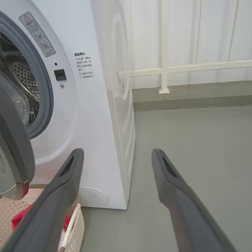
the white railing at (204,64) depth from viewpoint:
120 centimeters
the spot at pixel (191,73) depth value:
132 centimeters
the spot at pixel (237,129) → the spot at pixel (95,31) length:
92 centimeters
